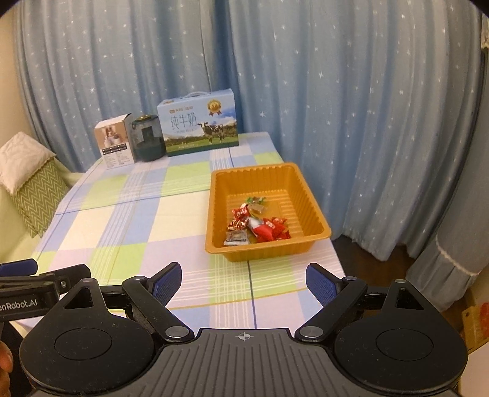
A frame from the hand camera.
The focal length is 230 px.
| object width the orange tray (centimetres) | 21.5 |
